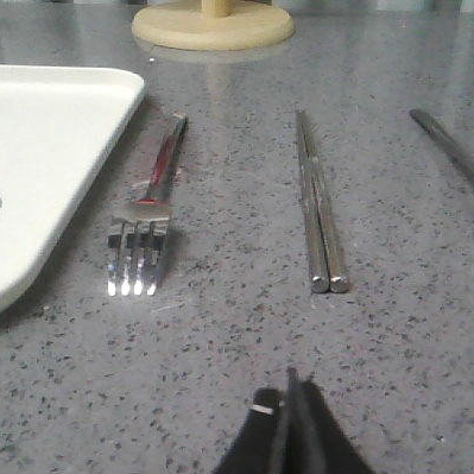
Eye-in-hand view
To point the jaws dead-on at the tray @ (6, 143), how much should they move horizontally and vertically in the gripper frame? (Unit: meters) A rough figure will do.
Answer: Left 0.16 m / up 0.02 m
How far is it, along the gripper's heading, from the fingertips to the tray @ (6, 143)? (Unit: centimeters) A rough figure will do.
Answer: 24 cm
